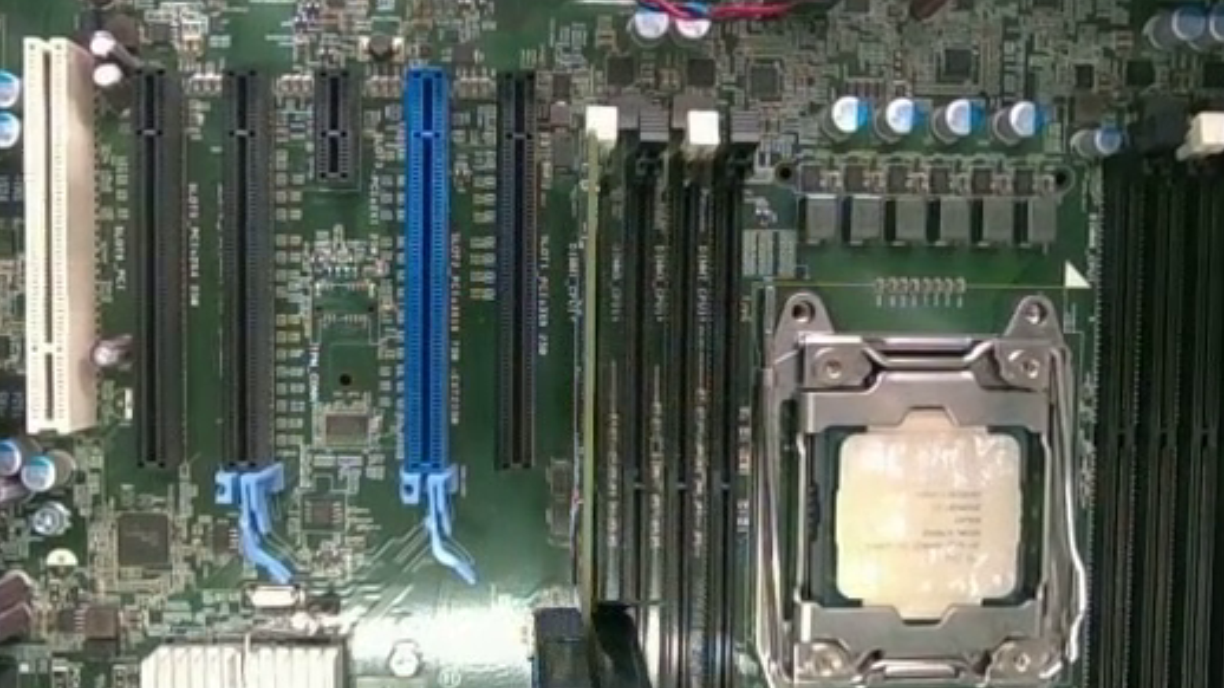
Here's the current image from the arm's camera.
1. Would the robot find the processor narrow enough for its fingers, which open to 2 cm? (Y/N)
N
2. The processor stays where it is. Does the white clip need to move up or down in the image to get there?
down
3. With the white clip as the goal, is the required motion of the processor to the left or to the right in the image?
left
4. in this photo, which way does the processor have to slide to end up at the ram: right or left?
left
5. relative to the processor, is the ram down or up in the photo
up
